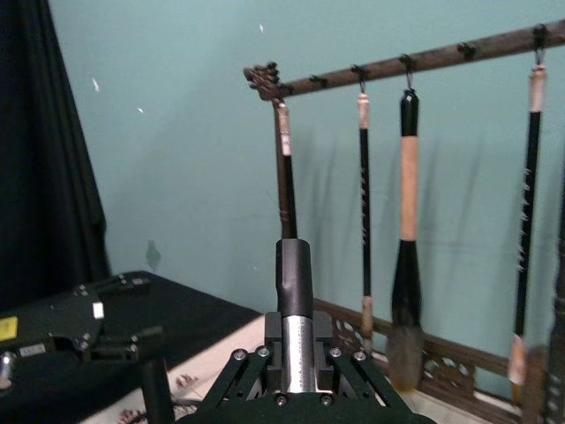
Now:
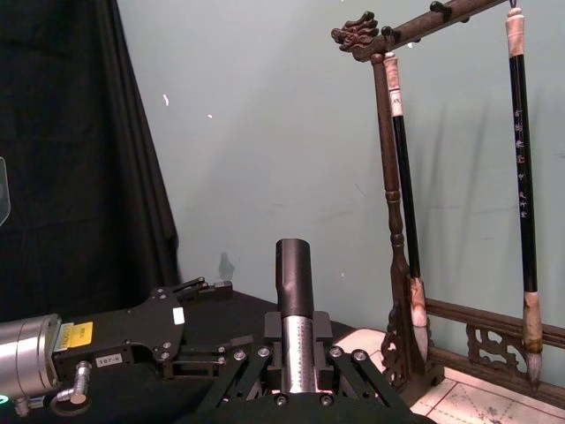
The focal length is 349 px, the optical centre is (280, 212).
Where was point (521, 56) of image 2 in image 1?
[366, 130]
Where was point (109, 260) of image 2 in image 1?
[30, 243]
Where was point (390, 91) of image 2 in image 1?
[282, 134]
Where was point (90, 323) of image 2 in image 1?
[15, 319]
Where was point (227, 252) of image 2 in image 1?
[154, 240]
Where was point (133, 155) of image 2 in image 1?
[59, 139]
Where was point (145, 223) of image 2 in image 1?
[71, 207]
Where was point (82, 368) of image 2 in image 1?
[7, 358]
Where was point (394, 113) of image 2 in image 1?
[284, 152]
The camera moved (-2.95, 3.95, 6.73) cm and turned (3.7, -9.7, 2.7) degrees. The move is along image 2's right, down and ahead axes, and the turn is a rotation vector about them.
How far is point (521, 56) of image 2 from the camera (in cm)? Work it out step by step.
Match in image 1: (366, 130)
Lens distortion: small
Corrected for the turn = (366, 130) rotated by (-3.7, 9.7, -2.7) degrees = (427, 144)
Shift in x = 427 - 521 = -94 px
Pixels from centre = 427 - 280 = 147 px
Depth = (focal length * move right - pixels from centre * move ahead) / shift = (349 * (-2.95) - 147 * 6.73) / (-94) = (-1029.55 - 989.31) / (-94) = -2018.86 / (-94) = 21.5 cm
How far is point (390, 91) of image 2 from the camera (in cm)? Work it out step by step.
Match in image 1: (282, 134)
Lens distortion: small
Corrected for the turn = (282, 134) rotated by (-3.7, 9.7, -2.7) degrees = (338, 155)
Shift in y = 155 - 91 = 64 px
Pixels from centre = 155 - 212 = -57 px
Depth = (focal length * move down - pixels from centre * move ahead) / shift = (349 * 3.95 - (-57) * 6.73) / 64 = (1378.55 - (-383.61)) / 64 = 1762.16 / 64 = 27.5 cm
